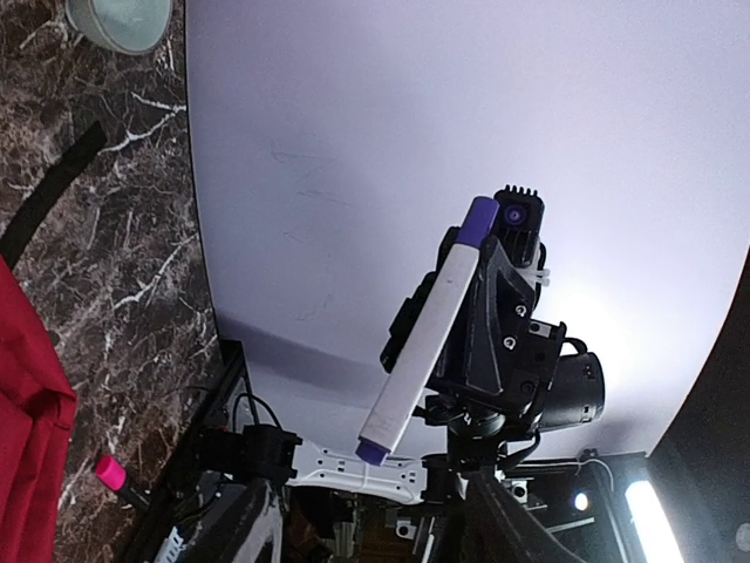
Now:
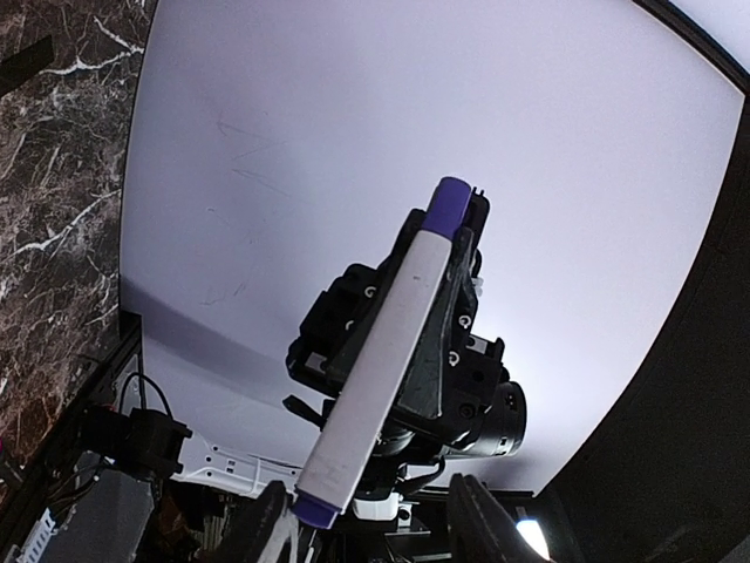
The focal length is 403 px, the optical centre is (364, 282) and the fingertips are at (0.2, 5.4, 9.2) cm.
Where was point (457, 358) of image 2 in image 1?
[514, 342]
